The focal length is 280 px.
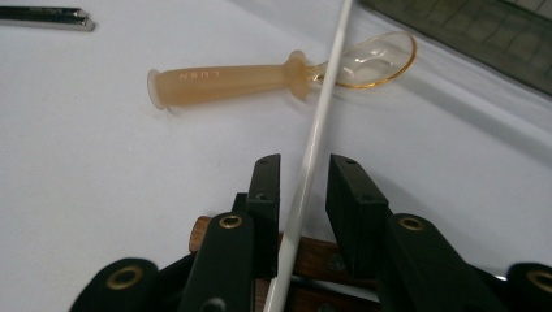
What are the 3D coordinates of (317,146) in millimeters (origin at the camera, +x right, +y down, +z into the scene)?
(18, -4, 127)

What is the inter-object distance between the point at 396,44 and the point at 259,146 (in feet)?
0.284

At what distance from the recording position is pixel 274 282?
8.5 centimetres

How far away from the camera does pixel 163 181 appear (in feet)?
0.455

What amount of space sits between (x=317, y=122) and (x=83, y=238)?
0.408ft

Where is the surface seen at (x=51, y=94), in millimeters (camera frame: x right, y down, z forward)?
(-136, -38, 171)

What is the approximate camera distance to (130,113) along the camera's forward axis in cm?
15.6

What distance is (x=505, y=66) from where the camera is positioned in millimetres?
128

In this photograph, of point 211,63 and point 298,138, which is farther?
point 211,63

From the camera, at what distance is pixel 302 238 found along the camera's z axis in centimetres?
9.4

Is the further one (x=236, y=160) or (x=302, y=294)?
(x=236, y=160)

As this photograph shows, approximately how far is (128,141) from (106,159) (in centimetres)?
1.5

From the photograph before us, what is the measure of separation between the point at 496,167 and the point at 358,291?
0.268ft

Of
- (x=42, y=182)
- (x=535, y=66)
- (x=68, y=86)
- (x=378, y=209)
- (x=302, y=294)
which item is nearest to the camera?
(x=378, y=209)

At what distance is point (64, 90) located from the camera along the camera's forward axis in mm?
170

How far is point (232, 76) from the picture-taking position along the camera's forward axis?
14.0cm

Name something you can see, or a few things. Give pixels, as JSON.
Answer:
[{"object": "clear orange spoon", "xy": [274, 74]}]

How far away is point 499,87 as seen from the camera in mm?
130
